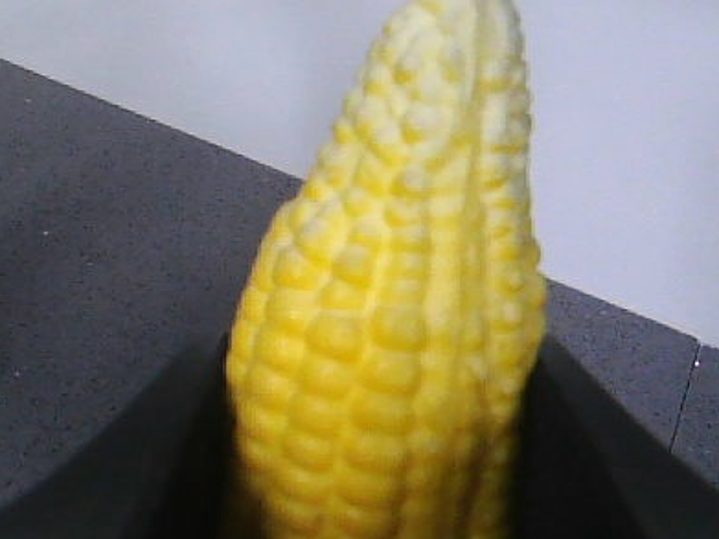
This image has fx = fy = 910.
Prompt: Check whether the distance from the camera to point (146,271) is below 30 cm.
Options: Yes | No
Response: No

